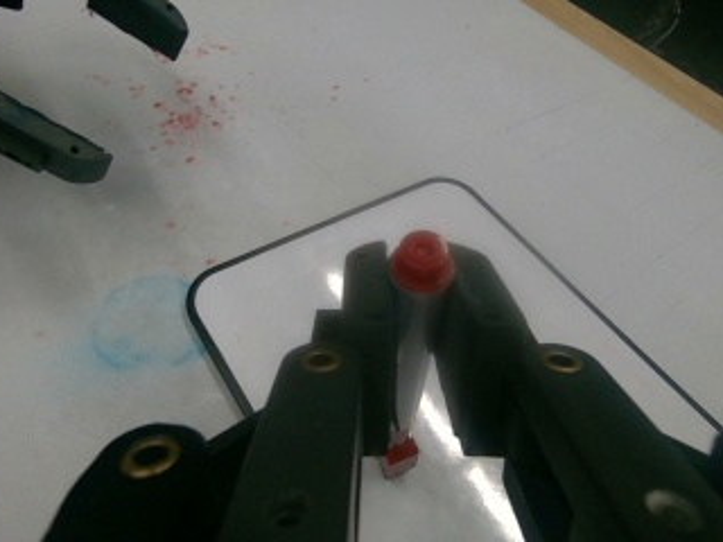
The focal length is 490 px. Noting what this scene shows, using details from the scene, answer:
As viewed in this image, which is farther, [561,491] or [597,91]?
[597,91]

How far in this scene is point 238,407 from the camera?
18.3cm

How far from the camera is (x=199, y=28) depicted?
0.33 meters

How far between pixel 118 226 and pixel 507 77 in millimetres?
278

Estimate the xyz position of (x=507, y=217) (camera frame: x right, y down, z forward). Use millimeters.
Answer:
(79, -29, 265)

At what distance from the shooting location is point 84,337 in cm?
19.3

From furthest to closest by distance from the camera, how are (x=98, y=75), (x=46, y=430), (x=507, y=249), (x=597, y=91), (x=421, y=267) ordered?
(x=597, y=91), (x=98, y=75), (x=507, y=249), (x=46, y=430), (x=421, y=267)

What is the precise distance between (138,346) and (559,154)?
0.26m

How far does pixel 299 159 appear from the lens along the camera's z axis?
0.886 ft

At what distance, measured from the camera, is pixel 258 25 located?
34.7 cm

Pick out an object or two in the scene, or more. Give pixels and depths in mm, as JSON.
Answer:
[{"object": "red marker", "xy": [414, 339], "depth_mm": 95}]

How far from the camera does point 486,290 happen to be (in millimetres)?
85

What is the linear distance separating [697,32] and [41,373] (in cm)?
202.1

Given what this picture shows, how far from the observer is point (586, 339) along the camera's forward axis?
22.0 centimetres

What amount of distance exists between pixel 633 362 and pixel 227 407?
175 millimetres

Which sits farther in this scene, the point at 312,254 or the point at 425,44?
the point at 425,44

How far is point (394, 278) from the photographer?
93 mm

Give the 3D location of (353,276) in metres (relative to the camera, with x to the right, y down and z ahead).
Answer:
(-0.001, 0.001, 0.093)
